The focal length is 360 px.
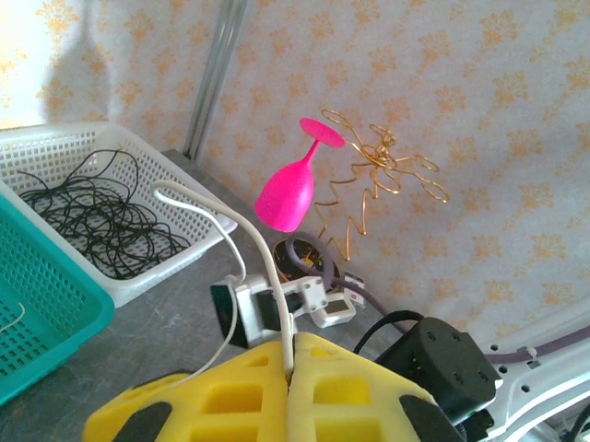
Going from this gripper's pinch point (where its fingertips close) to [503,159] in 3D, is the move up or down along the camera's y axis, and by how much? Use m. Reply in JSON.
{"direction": "up", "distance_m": 0.142}

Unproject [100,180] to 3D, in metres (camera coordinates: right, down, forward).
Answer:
(-0.370, -0.080, 0.703)

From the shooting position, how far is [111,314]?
405mm

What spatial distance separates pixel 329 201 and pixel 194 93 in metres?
0.411

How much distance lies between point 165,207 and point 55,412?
0.372 meters

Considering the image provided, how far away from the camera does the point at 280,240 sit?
2.639 ft

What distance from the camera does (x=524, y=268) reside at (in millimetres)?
662

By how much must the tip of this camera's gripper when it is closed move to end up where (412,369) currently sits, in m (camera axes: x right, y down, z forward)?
(0.070, 0.051, 0.116)

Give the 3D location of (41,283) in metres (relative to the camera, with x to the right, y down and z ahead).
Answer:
(-0.311, 0.077, 0.449)

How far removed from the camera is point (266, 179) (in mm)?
887

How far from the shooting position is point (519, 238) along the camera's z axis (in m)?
0.649

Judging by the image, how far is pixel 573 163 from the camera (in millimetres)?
574

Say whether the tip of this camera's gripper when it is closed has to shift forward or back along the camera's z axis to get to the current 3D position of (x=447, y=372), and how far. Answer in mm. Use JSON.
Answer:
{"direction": "forward", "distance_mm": 106}

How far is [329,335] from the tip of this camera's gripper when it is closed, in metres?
0.590

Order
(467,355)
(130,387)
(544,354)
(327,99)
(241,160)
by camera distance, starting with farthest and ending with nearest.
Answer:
(241,160) > (327,99) > (130,387) > (544,354) > (467,355)

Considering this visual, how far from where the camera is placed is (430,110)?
655mm

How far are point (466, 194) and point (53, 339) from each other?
691 millimetres

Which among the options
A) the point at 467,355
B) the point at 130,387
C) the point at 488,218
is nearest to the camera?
the point at 467,355

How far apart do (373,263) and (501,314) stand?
0.872 ft

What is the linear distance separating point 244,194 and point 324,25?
1.430ft

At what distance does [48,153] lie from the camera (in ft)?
2.022

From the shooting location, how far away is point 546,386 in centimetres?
26.8

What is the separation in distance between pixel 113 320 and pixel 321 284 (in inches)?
16.03

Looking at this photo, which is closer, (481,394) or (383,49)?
(481,394)

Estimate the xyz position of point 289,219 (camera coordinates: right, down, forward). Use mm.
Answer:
(-2, -4, 581)

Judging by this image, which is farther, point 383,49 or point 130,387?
point 383,49

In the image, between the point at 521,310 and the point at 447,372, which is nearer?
the point at 447,372
